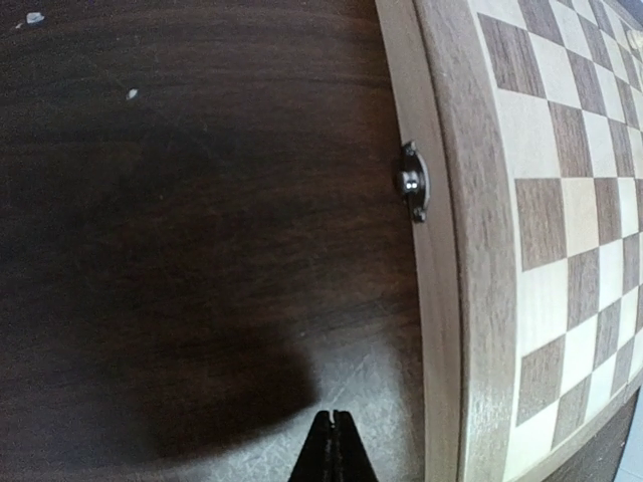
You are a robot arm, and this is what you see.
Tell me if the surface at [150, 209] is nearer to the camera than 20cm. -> Yep
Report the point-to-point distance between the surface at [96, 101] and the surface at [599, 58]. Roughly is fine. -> 23cm
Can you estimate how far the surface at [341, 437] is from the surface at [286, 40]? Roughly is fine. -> 12cm
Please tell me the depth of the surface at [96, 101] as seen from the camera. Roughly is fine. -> 8cm
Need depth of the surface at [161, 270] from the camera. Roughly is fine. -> 9cm
